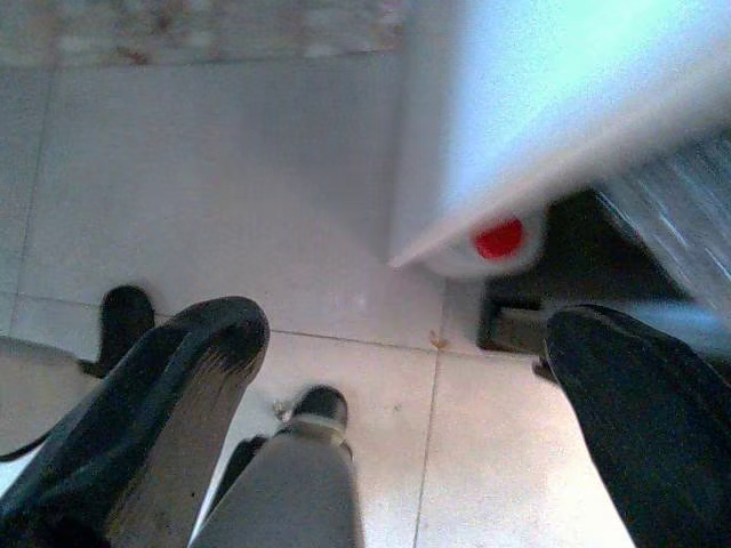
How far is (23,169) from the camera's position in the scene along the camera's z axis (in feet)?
2.06

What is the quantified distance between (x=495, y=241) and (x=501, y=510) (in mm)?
412

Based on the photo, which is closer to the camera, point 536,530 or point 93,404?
point 93,404

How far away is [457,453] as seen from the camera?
615mm

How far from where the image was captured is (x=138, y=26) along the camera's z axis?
63.0 centimetres

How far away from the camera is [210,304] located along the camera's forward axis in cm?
9.0

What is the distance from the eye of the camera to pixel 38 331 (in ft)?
2.05

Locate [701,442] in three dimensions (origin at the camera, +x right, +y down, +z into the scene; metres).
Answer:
(0.047, 0.024, 0.063)

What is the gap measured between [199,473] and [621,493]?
0.233 feet

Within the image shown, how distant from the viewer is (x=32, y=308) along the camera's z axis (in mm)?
625

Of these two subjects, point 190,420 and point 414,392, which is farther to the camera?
point 414,392

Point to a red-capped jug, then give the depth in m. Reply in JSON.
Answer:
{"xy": [491, 241], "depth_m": 0.403}

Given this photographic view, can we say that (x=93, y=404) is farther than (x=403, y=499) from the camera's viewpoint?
No

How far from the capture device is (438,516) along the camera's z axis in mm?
613

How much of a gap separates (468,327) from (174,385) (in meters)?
0.58

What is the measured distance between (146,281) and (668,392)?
650 mm

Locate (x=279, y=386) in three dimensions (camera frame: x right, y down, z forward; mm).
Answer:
(-112, 155, 618)

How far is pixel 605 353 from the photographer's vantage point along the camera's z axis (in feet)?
0.27
